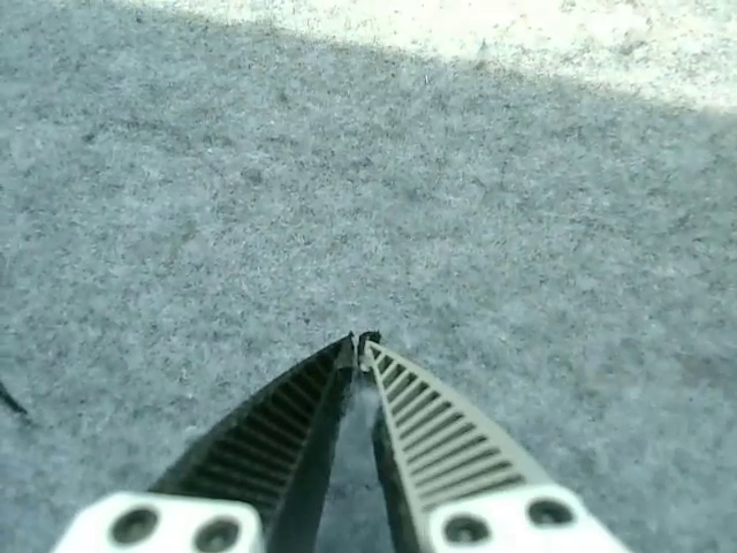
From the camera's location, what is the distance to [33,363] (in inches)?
5.97

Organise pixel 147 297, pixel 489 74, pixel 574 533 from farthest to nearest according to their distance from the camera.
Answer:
1. pixel 489 74
2. pixel 147 297
3. pixel 574 533

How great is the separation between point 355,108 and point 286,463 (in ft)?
0.414

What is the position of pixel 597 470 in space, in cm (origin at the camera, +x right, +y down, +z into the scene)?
(5.8, 5.0, 13.3)

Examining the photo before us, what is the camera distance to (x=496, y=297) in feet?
0.498

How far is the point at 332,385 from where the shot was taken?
0.383ft

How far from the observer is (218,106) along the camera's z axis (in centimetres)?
18.3

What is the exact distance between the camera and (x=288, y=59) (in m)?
0.190

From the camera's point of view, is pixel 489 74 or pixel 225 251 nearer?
pixel 225 251

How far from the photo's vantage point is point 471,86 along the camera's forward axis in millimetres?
181

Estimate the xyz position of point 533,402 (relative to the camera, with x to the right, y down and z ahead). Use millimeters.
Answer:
(45, 34, 140)

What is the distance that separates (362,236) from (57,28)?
5.94 inches

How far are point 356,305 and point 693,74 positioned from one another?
0.141 m

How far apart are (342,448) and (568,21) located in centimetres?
16.7

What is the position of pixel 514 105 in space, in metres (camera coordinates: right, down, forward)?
(0.049, -0.058, 0.177)

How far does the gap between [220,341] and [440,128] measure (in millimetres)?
99

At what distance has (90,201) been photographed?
0.562 feet

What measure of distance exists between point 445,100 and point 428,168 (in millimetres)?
28

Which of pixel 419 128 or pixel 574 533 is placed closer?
pixel 574 533

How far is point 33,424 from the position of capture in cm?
14.5

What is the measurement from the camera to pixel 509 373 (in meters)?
0.144

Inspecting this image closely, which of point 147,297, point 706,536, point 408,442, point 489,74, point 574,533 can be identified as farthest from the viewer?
point 489,74

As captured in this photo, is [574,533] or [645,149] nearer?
[574,533]
